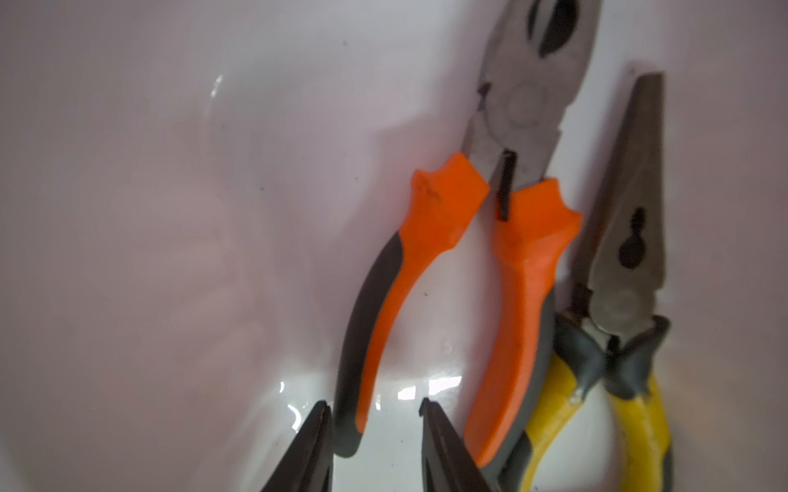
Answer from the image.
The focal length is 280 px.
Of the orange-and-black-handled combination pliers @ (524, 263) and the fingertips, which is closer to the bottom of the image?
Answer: the fingertips
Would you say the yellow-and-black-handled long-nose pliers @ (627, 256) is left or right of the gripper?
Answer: right
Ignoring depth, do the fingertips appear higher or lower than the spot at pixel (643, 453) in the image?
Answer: higher
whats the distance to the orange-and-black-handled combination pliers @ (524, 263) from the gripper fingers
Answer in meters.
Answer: roughly 0.06 m
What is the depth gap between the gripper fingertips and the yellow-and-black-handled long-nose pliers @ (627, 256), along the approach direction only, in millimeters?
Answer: roughly 15 mm
